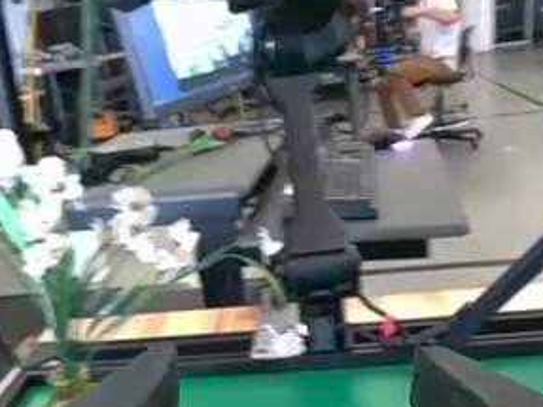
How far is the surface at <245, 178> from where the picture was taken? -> 101.9 cm
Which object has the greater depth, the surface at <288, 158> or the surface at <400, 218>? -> The surface at <400, 218>
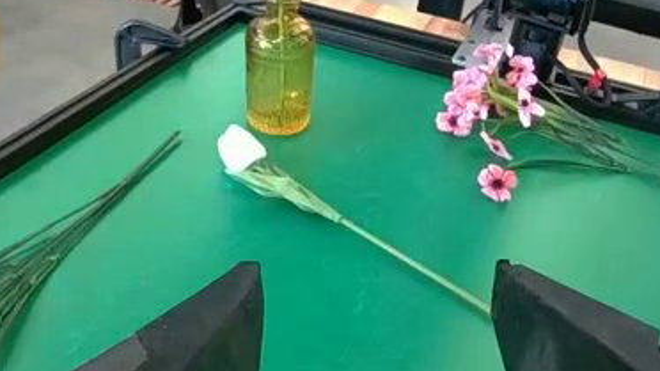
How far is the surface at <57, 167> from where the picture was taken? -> 48.3 cm
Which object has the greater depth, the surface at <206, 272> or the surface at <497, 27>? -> The surface at <497, 27>
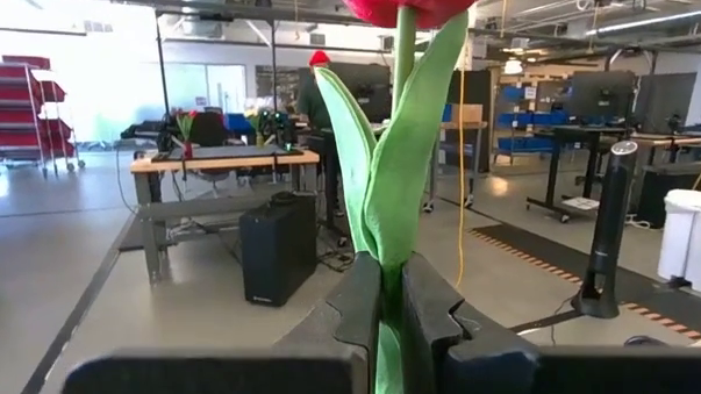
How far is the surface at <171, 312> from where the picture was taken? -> 222.5 cm
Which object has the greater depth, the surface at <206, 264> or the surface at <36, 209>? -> The surface at <36, 209>
